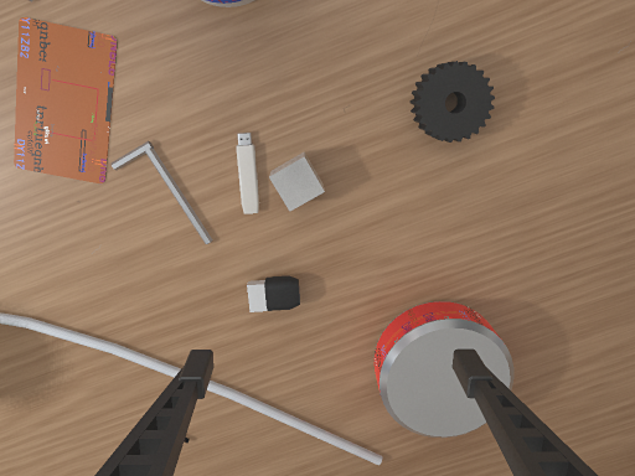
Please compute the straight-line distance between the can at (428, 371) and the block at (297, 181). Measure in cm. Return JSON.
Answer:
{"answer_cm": 14.1}
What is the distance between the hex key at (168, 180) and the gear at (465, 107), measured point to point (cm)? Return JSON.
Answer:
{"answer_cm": 17.8}
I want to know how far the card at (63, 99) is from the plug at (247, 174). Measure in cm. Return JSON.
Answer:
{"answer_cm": 11.4}
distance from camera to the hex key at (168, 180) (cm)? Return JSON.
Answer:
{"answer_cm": 31.0}
